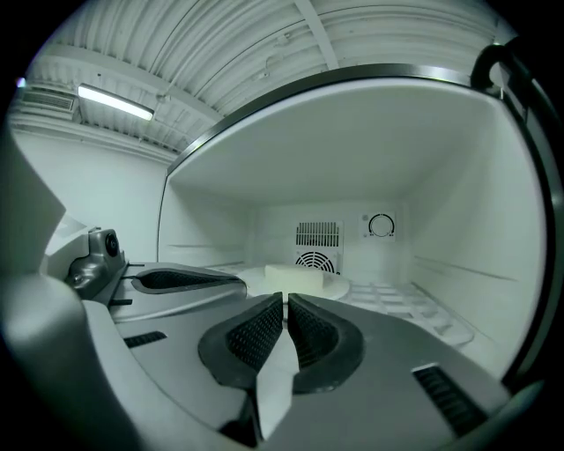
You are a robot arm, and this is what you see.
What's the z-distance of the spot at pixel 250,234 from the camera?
36.2 cm.
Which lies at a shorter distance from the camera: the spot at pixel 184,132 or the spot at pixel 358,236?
The spot at pixel 358,236.
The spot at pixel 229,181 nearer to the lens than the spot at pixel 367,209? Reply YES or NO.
YES.
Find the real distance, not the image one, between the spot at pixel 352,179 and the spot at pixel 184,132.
327.7 cm.
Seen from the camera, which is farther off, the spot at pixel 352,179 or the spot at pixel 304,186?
The spot at pixel 304,186.
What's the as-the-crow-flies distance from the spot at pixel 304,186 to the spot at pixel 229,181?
12.1 cm.
